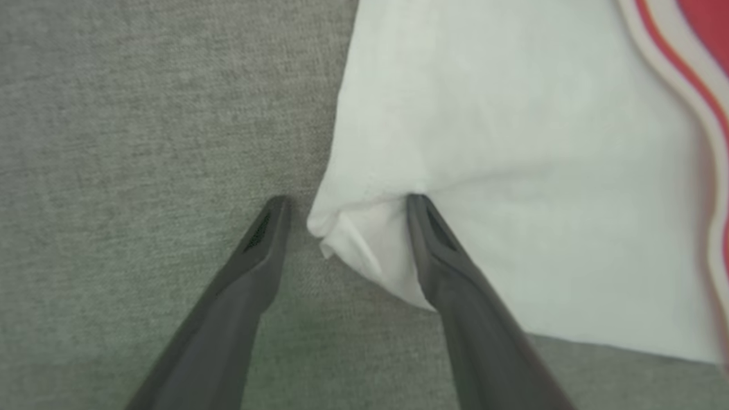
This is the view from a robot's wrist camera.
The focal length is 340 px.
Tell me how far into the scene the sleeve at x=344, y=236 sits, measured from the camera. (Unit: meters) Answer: 0.096 m.
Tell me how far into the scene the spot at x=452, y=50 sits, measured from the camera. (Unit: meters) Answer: 0.097 m.
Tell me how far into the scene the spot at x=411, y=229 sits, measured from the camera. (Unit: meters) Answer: 0.096 m.
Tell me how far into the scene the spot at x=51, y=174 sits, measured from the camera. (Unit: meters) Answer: 0.085 m.
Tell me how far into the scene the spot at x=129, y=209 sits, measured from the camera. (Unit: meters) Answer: 0.088 m.
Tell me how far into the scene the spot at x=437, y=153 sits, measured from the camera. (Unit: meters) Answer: 0.100 m.
